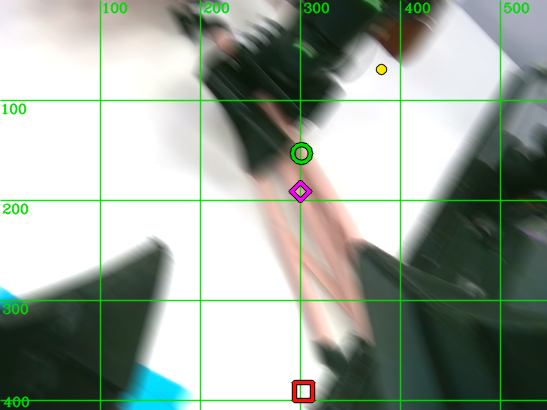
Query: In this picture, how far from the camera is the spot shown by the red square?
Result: 33.8 centimetres
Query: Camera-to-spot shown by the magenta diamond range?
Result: 36.5 centimetres
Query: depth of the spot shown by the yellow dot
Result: 50.7 centimetres
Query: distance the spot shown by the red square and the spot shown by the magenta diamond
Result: 20.6 centimetres
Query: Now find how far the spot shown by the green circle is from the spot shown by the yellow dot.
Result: 24.9 centimetres
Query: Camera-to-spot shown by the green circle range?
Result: 36.2 centimetres
